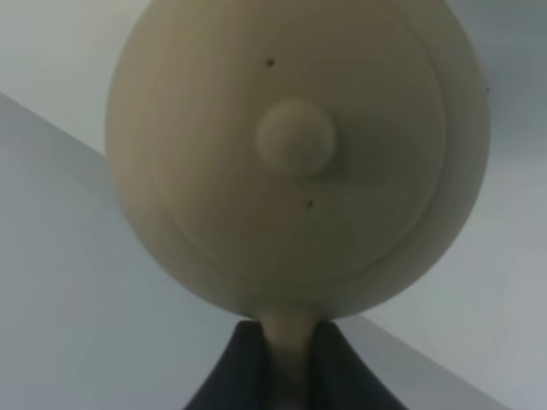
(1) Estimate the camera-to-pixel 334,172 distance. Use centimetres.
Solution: 10.0 cm
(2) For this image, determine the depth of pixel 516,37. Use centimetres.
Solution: 17.9 cm
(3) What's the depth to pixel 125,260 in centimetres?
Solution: 32.8 cm
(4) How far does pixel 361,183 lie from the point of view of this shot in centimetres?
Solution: 10.1 cm
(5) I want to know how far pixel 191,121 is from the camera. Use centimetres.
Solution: 9.8 cm
